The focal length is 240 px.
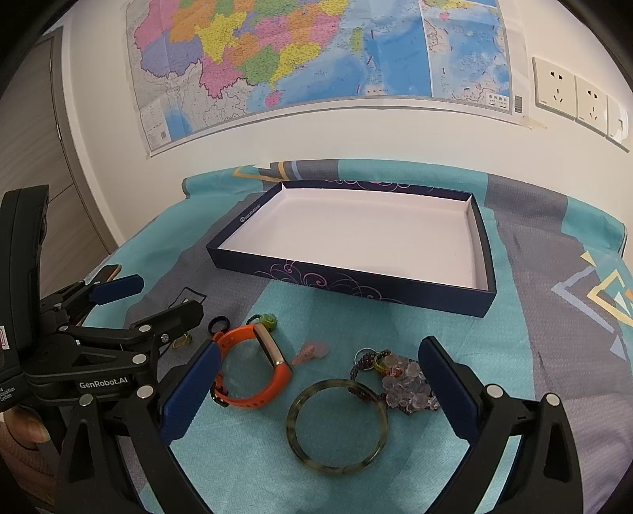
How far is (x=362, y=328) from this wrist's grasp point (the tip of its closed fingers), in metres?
0.068

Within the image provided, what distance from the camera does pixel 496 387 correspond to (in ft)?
0.200

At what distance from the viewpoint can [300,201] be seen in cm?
37.2

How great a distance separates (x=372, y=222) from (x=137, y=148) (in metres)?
0.816

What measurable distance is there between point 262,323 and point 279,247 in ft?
0.377

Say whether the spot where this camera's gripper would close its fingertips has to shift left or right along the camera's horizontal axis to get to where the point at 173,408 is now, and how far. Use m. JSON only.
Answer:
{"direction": "left", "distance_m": 0.048}

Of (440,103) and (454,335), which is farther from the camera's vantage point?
(440,103)

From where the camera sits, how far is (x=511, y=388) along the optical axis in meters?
0.118

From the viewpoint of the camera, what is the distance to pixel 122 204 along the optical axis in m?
0.850

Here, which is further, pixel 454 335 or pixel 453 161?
pixel 453 161

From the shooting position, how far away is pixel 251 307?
223 millimetres

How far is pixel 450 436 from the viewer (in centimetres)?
11.0

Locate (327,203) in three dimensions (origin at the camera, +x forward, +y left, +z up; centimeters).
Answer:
(35.2, -1.4, 10.5)

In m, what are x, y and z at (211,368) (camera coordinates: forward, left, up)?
(0.093, 0.047, -0.042)

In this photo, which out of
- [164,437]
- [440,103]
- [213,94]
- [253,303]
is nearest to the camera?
[164,437]

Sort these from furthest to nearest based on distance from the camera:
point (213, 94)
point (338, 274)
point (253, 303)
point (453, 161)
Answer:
point (213, 94)
point (453, 161)
point (253, 303)
point (338, 274)

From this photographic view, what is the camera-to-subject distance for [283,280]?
0.789 ft

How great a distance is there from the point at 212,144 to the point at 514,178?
62.0 cm

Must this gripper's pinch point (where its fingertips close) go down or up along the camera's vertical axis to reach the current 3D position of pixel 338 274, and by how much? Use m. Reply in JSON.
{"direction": "up", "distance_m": 0.035}

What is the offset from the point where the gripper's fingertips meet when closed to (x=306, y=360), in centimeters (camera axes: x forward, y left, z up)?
(4.4, 1.0, -2.9)

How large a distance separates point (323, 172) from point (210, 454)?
0.423 m

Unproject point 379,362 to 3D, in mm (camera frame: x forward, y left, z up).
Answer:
(148, -40, -58)

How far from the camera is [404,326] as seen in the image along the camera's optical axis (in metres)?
0.181

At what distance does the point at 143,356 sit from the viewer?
8.3cm

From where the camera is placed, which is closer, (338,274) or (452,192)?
(338,274)

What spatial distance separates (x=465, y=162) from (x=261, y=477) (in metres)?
0.454

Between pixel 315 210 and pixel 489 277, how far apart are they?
0.244 metres
